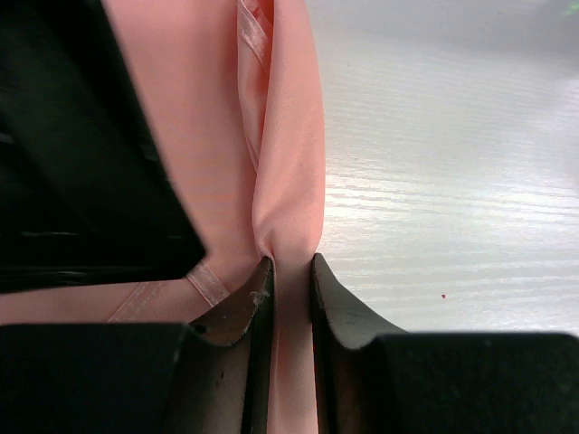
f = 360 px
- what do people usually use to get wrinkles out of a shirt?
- an iron or a steamer
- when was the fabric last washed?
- I can't tell from a photo when the fabric was last washed.
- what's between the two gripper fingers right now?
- A fold of pink cloth is pinched between the two black gripper fingers.
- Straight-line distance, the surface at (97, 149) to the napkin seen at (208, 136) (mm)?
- 82 mm
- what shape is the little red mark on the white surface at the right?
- a tiny dot
